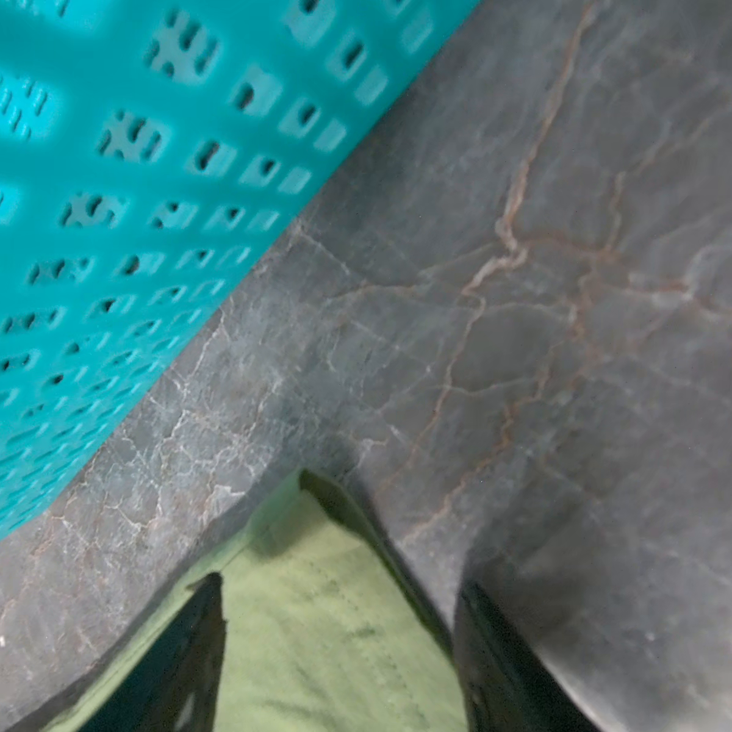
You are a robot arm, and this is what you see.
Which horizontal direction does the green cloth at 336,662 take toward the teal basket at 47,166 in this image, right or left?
Left.
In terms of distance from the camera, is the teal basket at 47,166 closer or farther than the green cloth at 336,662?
Closer.
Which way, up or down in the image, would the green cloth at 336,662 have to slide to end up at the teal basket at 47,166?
Up.
